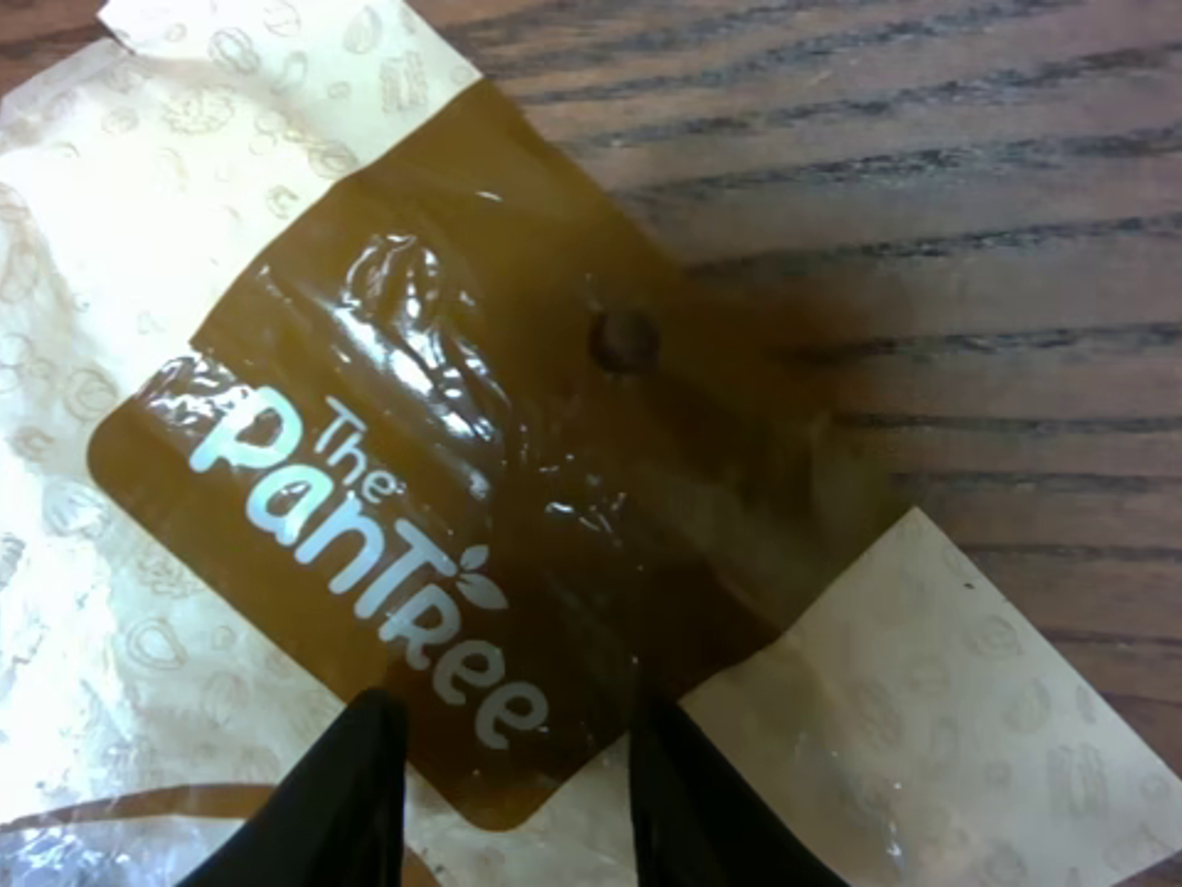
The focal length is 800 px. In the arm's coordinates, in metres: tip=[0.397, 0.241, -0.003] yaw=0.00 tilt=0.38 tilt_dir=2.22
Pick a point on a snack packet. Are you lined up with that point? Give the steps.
Snack packet: pixel (311, 429)
Where the gripper would land: (535, 733)
Gap right in the picture ≈ -0.027 m
Gap up in the picture ≈ 0.036 m
Picture right, in the arm's axes = (cos(yaw), sin(yaw)) = (cos(0.00), sin(0.00)) = (1.000, 0.000)
Picture up, in the arm's axes = (-sin(yaw), cos(yaw)) = (0.000, 1.000)
Move = gap right × picture right + gap up × picture up = -0.027 × (1.000, 0.000) + 0.036 × (0.000, 1.000) = (-0.027, 0.036) m
Target = tip + move = (0.397, 0.241) + (-0.027, 0.036) = (0.370, 0.277) m
Distance to move = √((-0.027)² + 0.036²) = 0.045 m
Lined up (within 0.02 m)? 0.045 ≥ 0.02, so no
